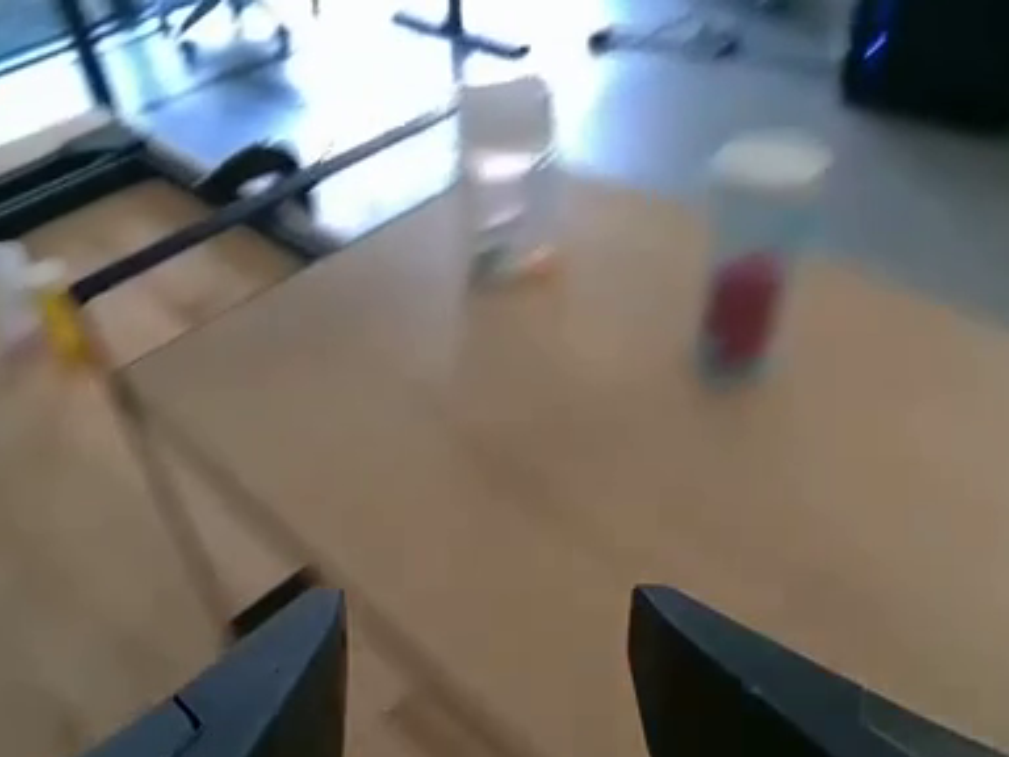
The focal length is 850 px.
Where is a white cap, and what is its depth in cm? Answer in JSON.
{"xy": [776, 161], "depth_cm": 20.9}
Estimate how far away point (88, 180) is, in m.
0.68
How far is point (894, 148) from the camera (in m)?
2.29
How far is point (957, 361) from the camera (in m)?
0.24
